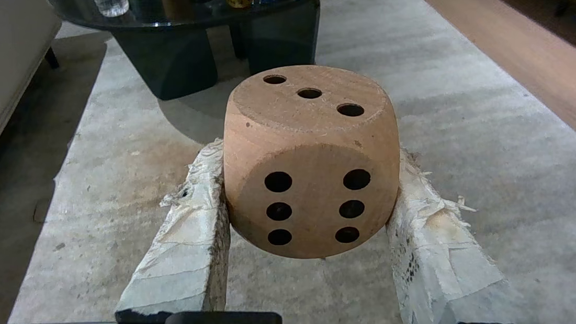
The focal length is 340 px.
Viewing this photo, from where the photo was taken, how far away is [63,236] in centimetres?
86.0

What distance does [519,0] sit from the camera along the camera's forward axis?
155.6cm

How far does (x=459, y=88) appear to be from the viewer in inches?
45.60

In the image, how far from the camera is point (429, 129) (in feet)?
3.373

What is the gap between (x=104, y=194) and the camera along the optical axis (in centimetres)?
94.8

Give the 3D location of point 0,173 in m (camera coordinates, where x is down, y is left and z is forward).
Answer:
(0.038, 0.926, 1.039)

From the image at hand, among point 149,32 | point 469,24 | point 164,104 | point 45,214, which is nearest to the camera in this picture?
point 149,32

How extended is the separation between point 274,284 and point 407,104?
2.395 ft

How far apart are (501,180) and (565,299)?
30.9 cm

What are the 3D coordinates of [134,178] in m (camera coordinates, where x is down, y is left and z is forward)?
(0.049, 0.459, 0.981)

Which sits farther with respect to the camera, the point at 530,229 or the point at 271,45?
the point at 271,45

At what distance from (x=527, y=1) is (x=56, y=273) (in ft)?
6.729

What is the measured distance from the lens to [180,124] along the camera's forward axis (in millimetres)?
1135

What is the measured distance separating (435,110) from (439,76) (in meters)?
0.200

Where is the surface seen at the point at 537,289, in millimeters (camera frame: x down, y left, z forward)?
(261, -506, 688)

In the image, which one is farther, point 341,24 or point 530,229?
point 341,24

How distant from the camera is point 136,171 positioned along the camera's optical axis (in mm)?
1000

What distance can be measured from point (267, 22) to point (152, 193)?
1.971ft

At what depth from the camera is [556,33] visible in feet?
4.438

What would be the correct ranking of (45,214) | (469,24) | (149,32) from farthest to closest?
1. (469,24)
2. (45,214)
3. (149,32)

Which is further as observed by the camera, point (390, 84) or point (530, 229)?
point (390, 84)

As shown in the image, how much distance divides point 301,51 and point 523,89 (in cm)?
75.0

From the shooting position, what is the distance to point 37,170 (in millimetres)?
1038
